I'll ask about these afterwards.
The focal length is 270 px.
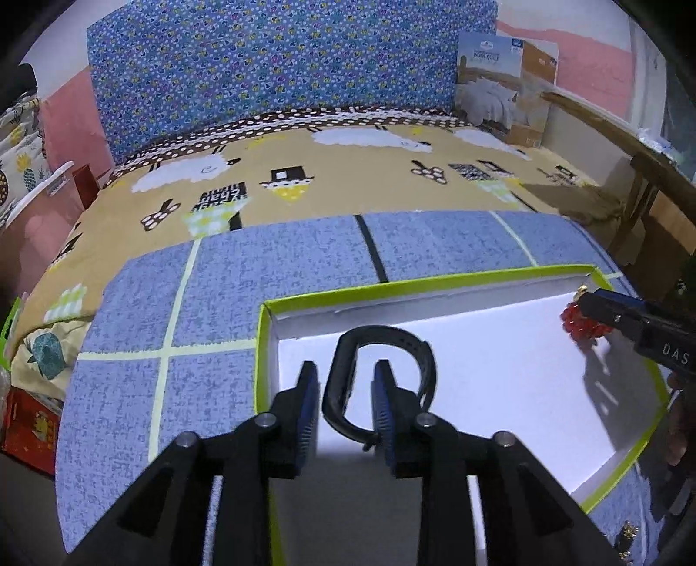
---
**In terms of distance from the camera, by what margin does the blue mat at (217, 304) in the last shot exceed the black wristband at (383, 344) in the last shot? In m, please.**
about 0.024m

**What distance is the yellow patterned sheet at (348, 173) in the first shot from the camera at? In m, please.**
about 0.487m

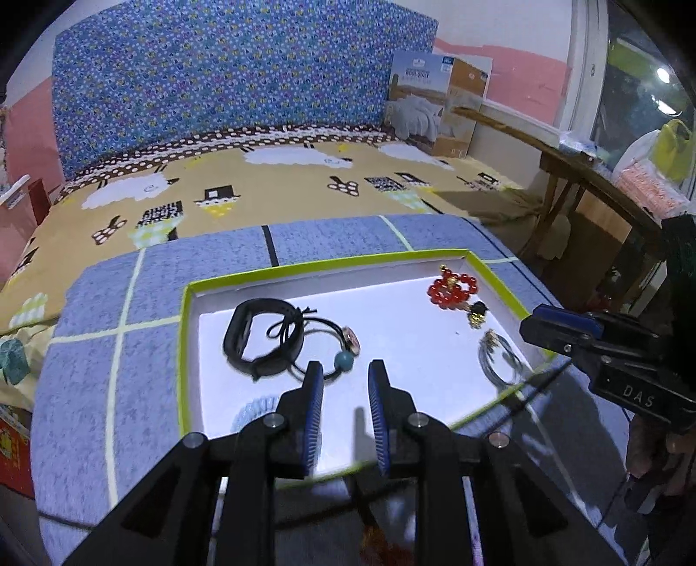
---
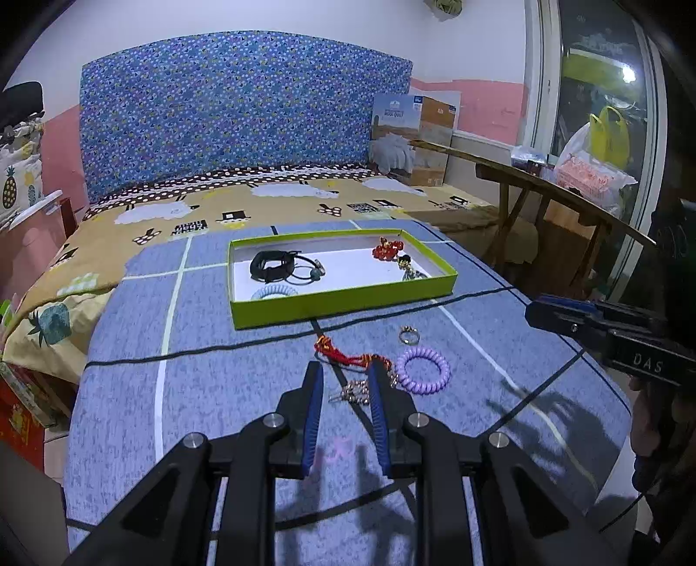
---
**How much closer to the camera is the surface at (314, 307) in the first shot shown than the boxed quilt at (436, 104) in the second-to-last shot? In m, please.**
0.754m

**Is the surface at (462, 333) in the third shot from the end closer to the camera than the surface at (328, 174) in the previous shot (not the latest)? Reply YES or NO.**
YES

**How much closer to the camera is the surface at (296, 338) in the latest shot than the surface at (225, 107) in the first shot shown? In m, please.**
0.568m

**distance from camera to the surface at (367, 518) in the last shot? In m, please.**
about 0.122m

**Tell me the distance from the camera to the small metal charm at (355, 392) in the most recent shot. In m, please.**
about 0.206m

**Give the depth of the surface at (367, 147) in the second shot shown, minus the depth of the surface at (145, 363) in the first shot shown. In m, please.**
0.837m

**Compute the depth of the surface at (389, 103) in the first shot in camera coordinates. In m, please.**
about 0.992m

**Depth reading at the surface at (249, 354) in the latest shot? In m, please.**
about 0.229m

